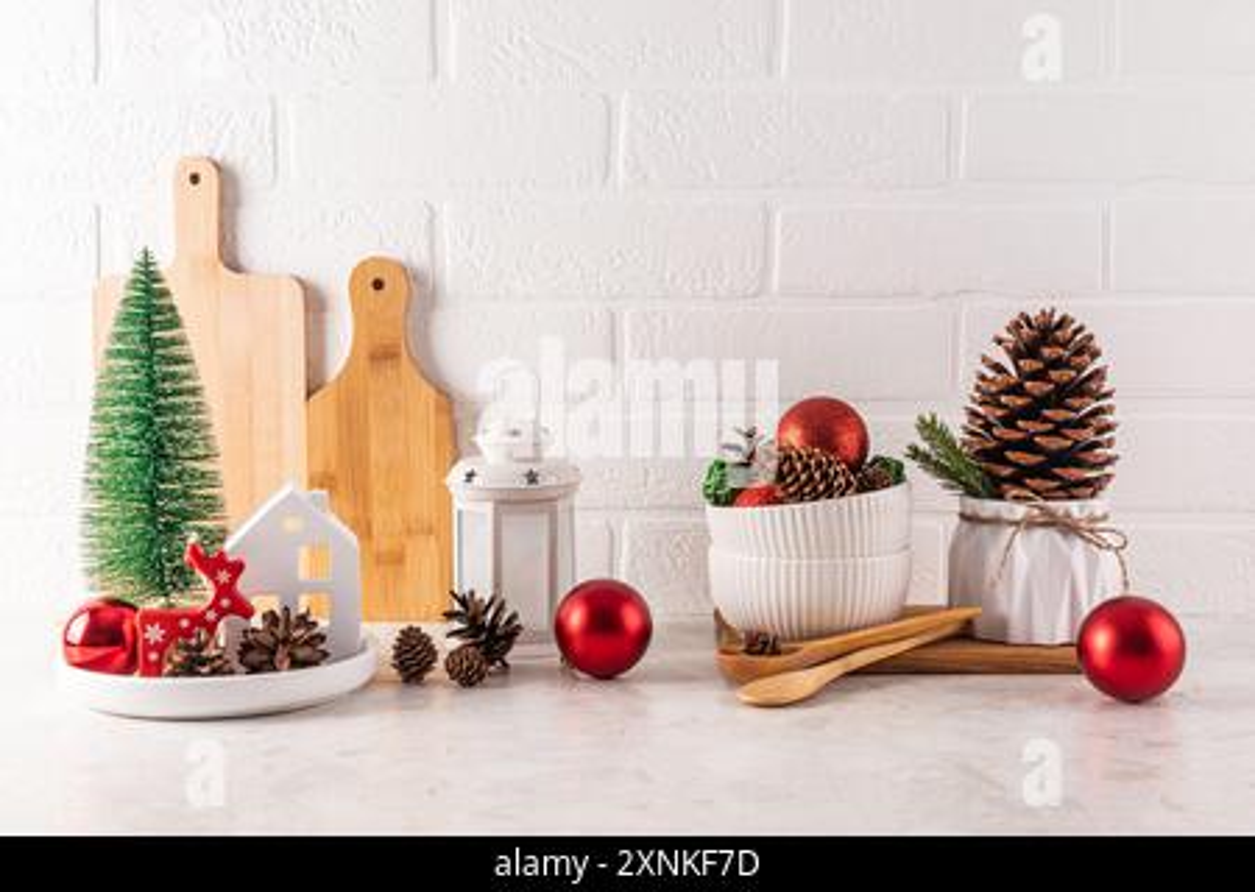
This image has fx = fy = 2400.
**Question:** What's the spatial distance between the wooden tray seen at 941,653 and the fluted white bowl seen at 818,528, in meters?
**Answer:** 0.13

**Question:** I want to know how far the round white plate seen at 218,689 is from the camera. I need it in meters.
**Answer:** 1.53

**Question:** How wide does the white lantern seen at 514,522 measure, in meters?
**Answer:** 0.08

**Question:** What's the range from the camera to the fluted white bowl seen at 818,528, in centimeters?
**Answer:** 165

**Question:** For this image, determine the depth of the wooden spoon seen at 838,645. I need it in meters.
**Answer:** 1.64

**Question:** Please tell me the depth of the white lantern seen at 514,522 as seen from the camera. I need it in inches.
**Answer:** 66

